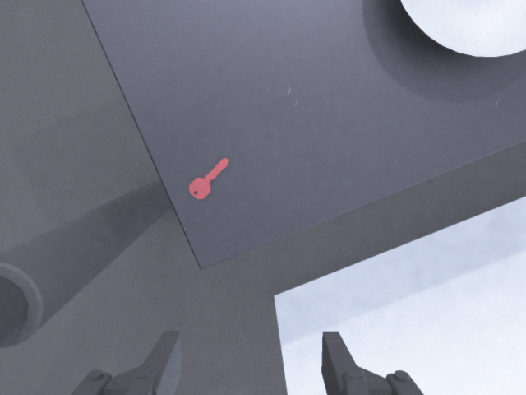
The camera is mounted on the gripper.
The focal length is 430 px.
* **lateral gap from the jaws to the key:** left 5 cm
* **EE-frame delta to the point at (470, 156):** right 21 cm, up 6 cm and forward 27 cm
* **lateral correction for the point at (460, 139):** right
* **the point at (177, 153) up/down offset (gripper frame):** up 7 cm
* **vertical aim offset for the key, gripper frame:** up 4 cm
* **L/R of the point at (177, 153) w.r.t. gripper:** left
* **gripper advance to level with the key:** 26 cm
